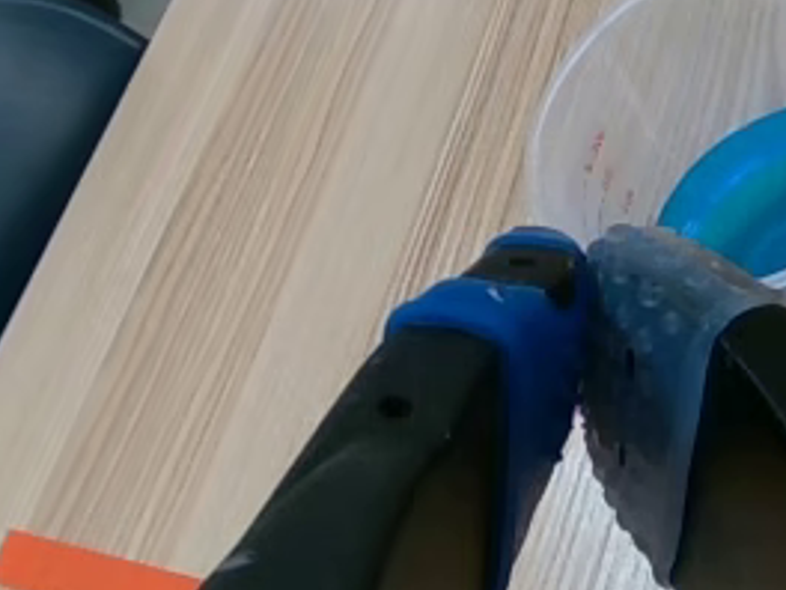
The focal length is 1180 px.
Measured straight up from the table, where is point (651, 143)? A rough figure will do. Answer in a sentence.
It's 54 millimetres up.
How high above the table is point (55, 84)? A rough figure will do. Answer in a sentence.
It's 18 millimetres up.
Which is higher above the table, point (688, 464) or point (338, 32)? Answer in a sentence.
Point (688, 464) is higher.
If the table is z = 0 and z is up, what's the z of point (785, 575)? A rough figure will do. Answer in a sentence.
It's 174 millimetres up.
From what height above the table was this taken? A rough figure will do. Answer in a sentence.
The camera is at 263 millimetres.
